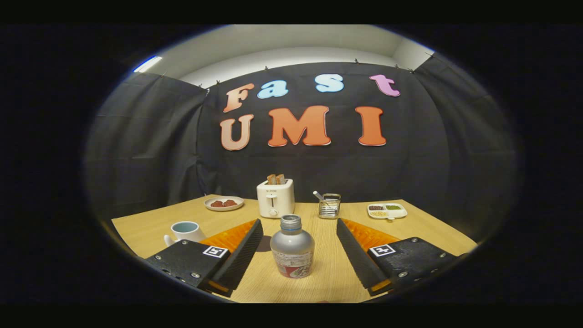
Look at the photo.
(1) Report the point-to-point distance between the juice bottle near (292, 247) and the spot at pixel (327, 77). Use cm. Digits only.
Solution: 102.7
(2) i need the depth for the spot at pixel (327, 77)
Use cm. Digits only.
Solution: 77.7
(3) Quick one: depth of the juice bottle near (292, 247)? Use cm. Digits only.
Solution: 19.5
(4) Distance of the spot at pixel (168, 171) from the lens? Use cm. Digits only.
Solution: 73.2
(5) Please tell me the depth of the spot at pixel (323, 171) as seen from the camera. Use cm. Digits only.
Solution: 84.6
